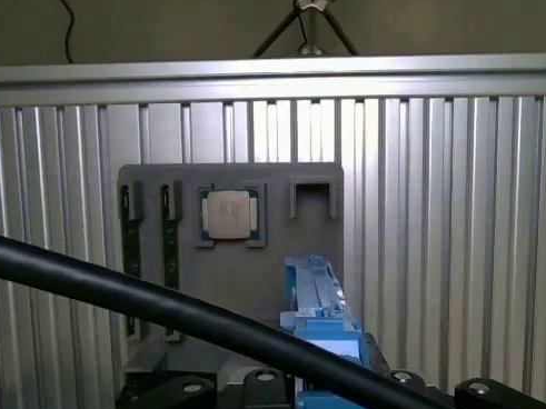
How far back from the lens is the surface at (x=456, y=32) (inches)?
Looks like 48.6 inches.
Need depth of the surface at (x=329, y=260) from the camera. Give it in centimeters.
Roughly 40.1 centimeters.
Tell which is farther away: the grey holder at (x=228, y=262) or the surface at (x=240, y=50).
Farther: the surface at (x=240, y=50)
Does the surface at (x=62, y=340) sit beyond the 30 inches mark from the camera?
Nope.
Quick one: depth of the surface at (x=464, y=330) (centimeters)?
Around 40.2 centimeters.
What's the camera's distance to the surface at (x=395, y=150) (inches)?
Looks like 15.8 inches.
